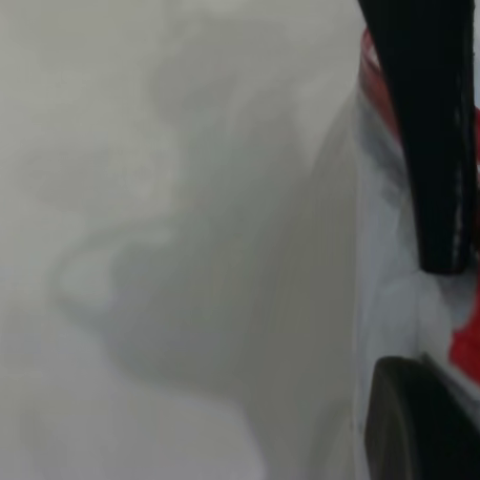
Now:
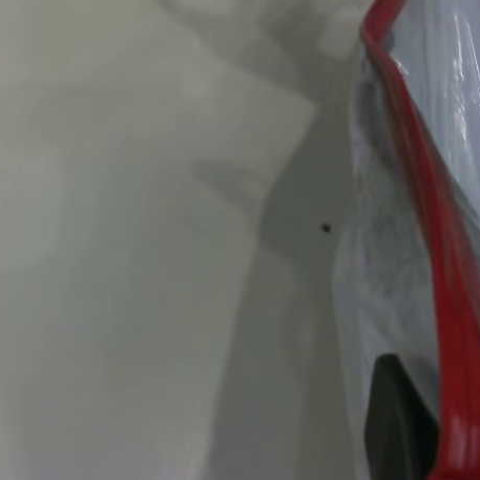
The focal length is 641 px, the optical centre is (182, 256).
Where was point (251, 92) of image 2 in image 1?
[256, 277]
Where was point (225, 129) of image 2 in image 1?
[234, 323]
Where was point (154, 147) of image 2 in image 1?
[163, 355]
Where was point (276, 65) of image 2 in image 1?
[278, 242]
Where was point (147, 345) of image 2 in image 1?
out of view
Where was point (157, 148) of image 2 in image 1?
[165, 356]
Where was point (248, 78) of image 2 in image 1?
[251, 261]
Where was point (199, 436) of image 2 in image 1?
out of view
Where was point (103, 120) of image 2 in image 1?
[106, 332]
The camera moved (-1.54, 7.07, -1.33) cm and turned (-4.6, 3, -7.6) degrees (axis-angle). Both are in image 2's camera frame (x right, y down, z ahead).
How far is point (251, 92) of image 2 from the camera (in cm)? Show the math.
Same point in image 1: (256, 277)
Lens distortion: small
With the camera's turn undone = (256, 277) rotated by (4.6, -3, 7.6) degrees = (222, 233)
Shift in y = 233 - 92 = 141 px
Pixels from centre = 233 - 256 = -23 px
Depth = (focal length * move down - pixels from centre * move ahead) / shift = (641 * 7.07 - (-23) * (-1.33)) / 141 = (4531.87 - 30.59) / 141 = 4501.28 / 141 = 31.9 cm
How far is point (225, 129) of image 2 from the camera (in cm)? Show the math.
Same point in image 1: (234, 323)
Lens distortion: small
With the camera's turn undone = (234, 323) rotated by (4.6, -3, 7.6) degrees = (194, 275)
Shift in y = 275 - 129 = 146 px
Pixels from centre = 275 - 256 = 19 px
Depth = (focal length * move down - pixels from centre * move ahead) / shift = (641 * 7.07 - 19 * (-1.33)) / 146 = (4531.87 - (-25.27)) / 146 = 4557.14 / 146 = 31.2 cm
